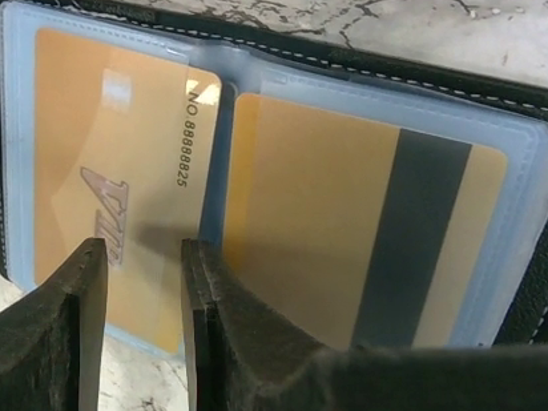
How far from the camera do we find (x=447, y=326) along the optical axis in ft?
0.45

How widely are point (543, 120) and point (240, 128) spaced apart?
0.06 meters

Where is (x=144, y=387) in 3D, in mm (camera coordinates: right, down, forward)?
(-45, 63, 197)

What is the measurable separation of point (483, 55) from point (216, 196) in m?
0.07

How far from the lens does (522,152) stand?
0.12 metres

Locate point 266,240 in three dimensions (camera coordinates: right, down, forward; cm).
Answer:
(-0.2, 0.8, 14.3)

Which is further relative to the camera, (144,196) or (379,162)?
(144,196)

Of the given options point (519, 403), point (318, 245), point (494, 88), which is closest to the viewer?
point (519, 403)

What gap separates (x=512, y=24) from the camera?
11.5cm

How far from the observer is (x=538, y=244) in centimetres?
12.5

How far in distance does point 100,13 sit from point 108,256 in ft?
0.23

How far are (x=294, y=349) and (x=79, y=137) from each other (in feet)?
0.33

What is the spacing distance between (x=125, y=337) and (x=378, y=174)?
98 mm

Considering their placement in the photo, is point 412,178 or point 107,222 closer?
point 412,178

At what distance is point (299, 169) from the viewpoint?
0.437 feet

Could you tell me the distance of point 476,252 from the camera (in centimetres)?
12.8

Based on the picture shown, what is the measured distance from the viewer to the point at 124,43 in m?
0.14

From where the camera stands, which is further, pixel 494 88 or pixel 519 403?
pixel 494 88

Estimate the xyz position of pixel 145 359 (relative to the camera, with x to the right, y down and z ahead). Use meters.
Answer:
(-0.043, 0.052, 0.191)

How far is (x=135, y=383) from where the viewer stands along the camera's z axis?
7.80 inches

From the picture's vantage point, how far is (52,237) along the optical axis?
171mm

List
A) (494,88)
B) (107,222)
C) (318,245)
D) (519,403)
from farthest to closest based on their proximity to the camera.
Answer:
(107,222) > (318,245) > (494,88) > (519,403)
